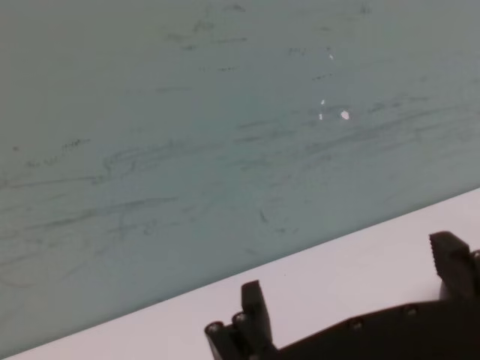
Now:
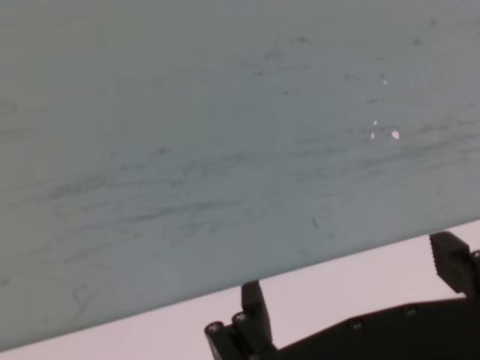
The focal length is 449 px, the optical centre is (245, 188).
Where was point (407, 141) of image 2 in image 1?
[358, 122]
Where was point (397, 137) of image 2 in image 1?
[346, 118]
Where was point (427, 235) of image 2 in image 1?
[383, 223]
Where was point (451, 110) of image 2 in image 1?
[403, 86]
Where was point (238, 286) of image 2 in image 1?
[181, 294]
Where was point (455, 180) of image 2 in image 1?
[410, 162]
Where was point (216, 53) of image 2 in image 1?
[136, 25]
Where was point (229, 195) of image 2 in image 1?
[163, 191]
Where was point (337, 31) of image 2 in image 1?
out of view
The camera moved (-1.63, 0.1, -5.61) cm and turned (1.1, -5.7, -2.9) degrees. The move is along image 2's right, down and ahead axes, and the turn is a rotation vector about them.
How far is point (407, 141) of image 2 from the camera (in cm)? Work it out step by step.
In image 1: (358, 122)
Lens distortion: small
Without the rotation = (358, 122) rotated by (-1.1, 5.7, 2.9) degrees = (410, 136)
Parallax in y = 136 - 141 = -5 px, too small to triangulate
Estimated depth ≈ 50.0 cm
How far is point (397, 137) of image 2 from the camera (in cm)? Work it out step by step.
In image 1: (346, 118)
Lens distortion: small
Without the rotation = (346, 118) rotated by (-1.1, 5.7, 2.9) degrees = (397, 131)
Parallax in y = 131 - 137 = -6 px, too small to triangulate
Estimated depth ≈ 49.6 cm
